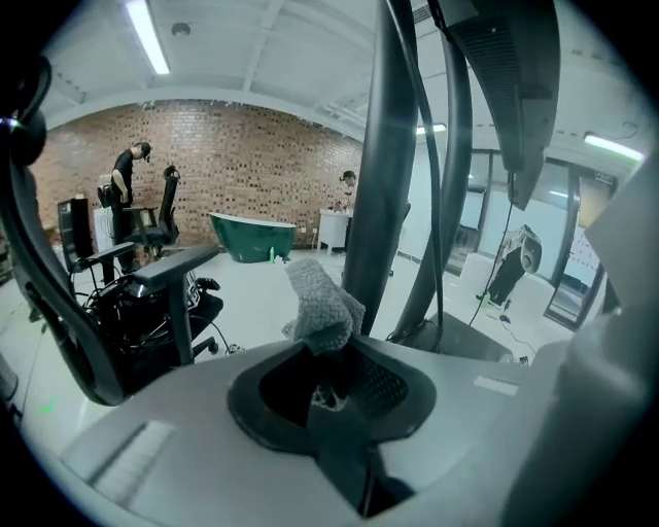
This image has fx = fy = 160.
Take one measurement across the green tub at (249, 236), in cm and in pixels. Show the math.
Physical span ≈ 113.9 cm
Opposite edges: (217, 236), (293, 247)
Apparent span = √((293 - 217)² + (247 - 236)²) = 77 px
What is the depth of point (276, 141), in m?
2.16
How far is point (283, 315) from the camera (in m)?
1.25
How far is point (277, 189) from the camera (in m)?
2.49
